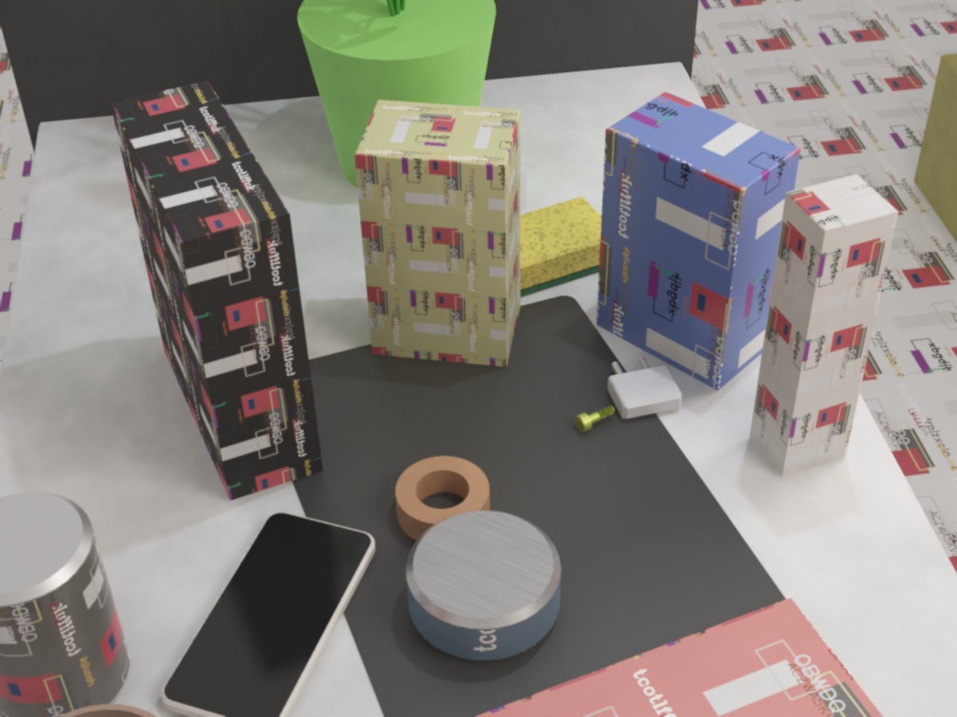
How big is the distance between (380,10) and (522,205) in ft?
0.595

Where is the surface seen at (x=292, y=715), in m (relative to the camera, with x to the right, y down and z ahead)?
(-0.098, 0.188, 0.737)

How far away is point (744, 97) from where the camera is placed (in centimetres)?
266.2

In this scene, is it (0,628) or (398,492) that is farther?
(398,492)

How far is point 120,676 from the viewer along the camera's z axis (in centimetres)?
74.2

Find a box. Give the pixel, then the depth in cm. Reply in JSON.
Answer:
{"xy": [441, 230], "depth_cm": 87.8}

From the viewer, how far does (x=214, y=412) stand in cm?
80.6

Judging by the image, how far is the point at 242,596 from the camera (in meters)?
0.788

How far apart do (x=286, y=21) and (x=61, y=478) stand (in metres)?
0.474

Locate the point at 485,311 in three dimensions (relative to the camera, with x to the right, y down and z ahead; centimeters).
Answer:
(0.4, -3.1, 91.4)

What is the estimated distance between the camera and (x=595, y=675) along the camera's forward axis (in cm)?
74.0

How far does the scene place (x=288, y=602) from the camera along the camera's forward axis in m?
0.784

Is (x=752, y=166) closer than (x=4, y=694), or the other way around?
(x=4, y=694)

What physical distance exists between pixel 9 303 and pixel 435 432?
4.965 ft

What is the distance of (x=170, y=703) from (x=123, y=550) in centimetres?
12.4

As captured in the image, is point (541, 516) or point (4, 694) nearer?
point (4, 694)

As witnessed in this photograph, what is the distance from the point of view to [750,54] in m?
2.786

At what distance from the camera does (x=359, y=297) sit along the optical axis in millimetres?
1005
